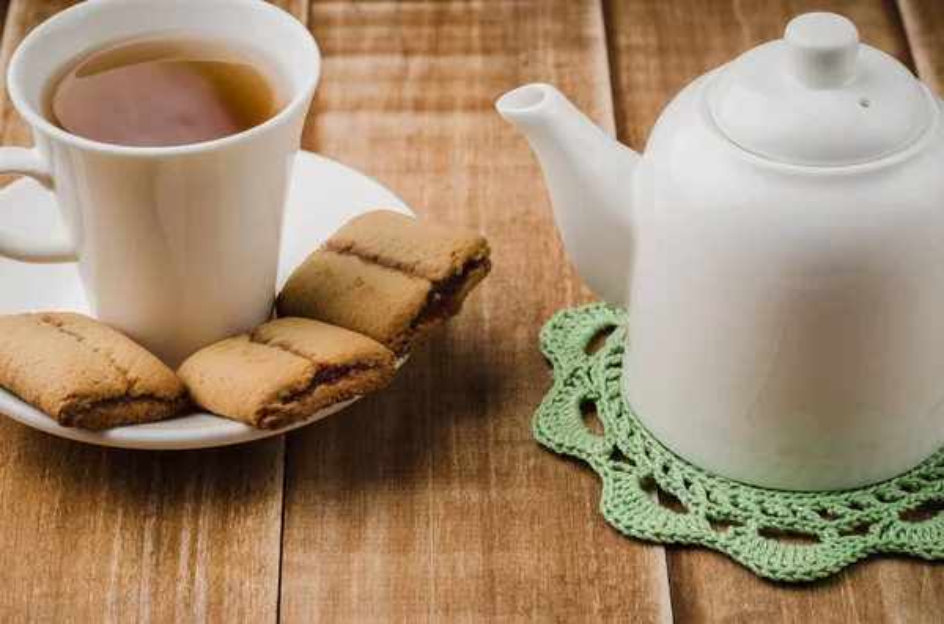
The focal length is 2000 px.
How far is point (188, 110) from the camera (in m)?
0.629
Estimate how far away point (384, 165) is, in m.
0.765
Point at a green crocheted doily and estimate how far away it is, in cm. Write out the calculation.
Position in the image: (716, 499)
Opposite edges: (543, 401), (940, 558)
Size in the image = √((940 - 543)² + (558 - 401)²) = 427 px
True size ≈ 13.1 cm
Distance from the camera = focal length × true size / size in the image = 2000 × 13.1 / 427 = 61.4 cm
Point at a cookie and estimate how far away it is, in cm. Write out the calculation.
Position in the image: (285, 371)
Opposite edges: (186, 384), (394, 359)
Size in the image = √((394 - 186)² + (384 - 359)²) = 209 px
True size ≈ 6.3 cm
Distance from the camera = focal length × true size / size in the image = 2000 × 6.3 / 209 = 60.3 cm
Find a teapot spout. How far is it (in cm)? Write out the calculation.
Position in the image: (582, 186)
Opposite edges: (537, 84), (628, 302)
Size in the image = √((628 - 537)² + (302 - 84)²) = 236 px
True size ≈ 7.3 cm
Distance from the camera = focal length × true size / size in the image = 2000 × 7.3 / 236 = 61.9 cm
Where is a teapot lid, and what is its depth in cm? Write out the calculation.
Position in the image: (818, 98)
Opposite edges: (710, 91), (927, 104)
Size in the image = √((927 - 710)² + (104 - 91)²) = 217 px
True size ≈ 6.2 cm
Distance from the camera = focal length × true size / size in the image = 2000 × 6.2 / 217 = 57.1 cm
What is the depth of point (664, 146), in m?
0.591
